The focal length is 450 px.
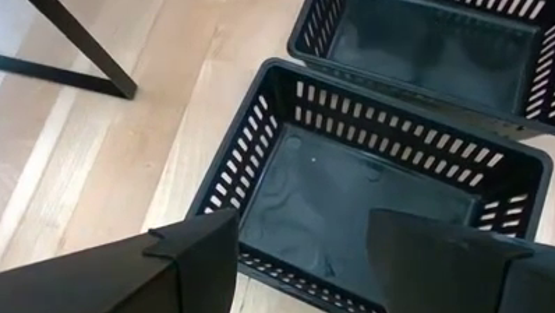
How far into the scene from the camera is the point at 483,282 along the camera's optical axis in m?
0.064

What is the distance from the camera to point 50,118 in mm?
317

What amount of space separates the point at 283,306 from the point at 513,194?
14.2 cm

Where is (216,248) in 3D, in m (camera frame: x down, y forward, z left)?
(0.018, 0.086, 0.012)

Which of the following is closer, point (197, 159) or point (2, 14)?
point (197, 159)

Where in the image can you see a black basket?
(386, 199)

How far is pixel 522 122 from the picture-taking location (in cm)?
24.3

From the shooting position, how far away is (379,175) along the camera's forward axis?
29.0cm

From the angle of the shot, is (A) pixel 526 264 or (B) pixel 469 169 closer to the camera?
(A) pixel 526 264

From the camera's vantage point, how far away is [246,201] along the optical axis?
286mm

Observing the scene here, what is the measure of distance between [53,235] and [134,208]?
0.184 feet

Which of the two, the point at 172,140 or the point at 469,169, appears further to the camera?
the point at 172,140

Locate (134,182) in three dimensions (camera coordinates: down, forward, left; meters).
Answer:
(0.017, 0.296, 0.095)

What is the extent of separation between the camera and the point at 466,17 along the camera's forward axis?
322 millimetres

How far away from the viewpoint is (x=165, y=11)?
1.112ft

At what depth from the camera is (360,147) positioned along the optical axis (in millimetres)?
295

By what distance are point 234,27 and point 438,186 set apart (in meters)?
0.179

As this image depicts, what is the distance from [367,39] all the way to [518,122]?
0.391 ft
